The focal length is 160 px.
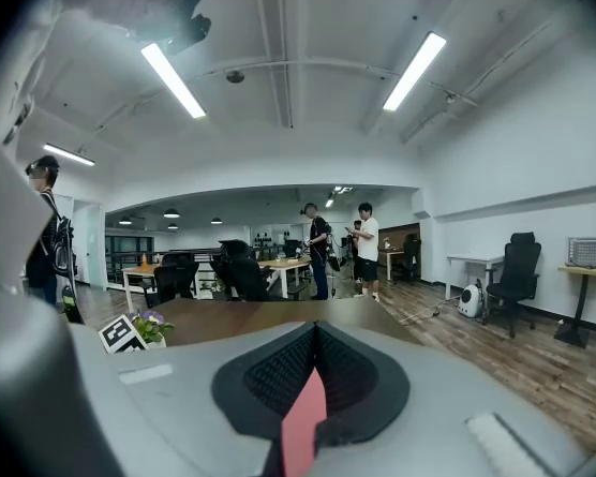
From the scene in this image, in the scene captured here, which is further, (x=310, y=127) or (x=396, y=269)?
(x=396, y=269)

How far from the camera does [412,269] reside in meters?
2.85

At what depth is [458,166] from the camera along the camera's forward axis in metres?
1.74

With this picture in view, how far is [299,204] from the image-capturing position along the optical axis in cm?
456.9

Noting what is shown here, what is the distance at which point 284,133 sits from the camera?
271.1cm

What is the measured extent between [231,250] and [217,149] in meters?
2.60

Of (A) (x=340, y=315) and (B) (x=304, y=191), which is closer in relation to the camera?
(A) (x=340, y=315)

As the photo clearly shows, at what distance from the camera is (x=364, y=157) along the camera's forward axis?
2652 millimetres

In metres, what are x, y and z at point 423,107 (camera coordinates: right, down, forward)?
(1.971, -2.168, 1.731)

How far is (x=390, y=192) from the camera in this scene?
3844mm

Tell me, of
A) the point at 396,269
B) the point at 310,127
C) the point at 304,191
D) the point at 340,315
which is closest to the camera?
the point at 340,315

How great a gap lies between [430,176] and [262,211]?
13.794 feet

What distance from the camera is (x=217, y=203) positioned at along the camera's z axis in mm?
4577

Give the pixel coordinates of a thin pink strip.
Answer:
(298, 431)

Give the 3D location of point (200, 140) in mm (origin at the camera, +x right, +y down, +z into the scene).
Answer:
(-1961, -1915, 2746)

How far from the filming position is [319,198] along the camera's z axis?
4725 millimetres

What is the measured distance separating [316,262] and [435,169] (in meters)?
2.79

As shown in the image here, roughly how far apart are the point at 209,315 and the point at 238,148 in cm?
297.7
